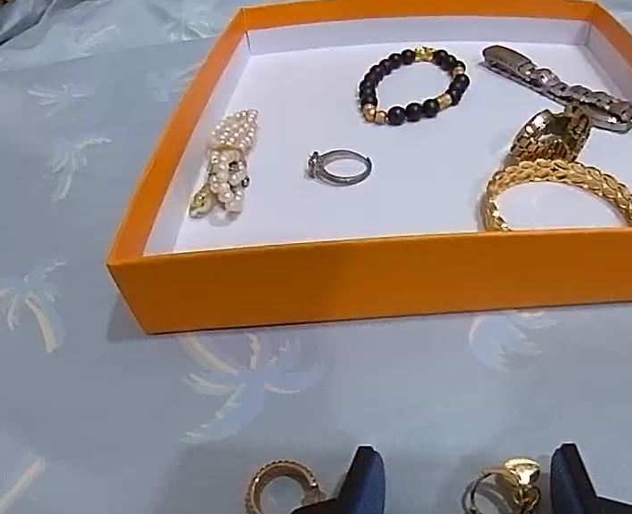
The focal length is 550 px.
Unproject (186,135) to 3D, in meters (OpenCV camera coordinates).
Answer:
(-0.053, -0.048, 0.213)

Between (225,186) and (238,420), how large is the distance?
0.316ft

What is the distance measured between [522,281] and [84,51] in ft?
1.167

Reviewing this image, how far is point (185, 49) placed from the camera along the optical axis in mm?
338

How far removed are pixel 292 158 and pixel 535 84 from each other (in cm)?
12.6

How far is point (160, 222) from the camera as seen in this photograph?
18.4 cm

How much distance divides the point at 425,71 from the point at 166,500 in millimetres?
230

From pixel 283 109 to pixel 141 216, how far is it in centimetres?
10.9

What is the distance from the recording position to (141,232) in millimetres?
169

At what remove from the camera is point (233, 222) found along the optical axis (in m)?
0.201

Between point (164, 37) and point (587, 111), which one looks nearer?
point (587, 111)

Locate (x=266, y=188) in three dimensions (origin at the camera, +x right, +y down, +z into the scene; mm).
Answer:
(-20, -27, 213)

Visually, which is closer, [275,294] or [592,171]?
[275,294]

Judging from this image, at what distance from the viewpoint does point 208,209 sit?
20.7 centimetres

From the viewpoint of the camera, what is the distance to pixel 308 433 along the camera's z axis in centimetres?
13.6

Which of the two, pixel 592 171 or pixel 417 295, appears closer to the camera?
pixel 417 295

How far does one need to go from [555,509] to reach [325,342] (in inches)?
3.12

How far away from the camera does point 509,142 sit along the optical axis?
21.6 centimetres

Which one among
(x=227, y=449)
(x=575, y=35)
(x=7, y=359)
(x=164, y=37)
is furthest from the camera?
(x=164, y=37)

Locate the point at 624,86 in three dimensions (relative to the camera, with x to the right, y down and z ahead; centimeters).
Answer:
(15.0, -9.1, 23.7)

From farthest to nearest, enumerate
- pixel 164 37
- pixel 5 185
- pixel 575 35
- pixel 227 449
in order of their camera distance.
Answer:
pixel 164 37
pixel 575 35
pixel 5 185
pixel 227 449

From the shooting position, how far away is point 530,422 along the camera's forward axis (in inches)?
4.99

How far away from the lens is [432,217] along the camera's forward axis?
189 millimetres
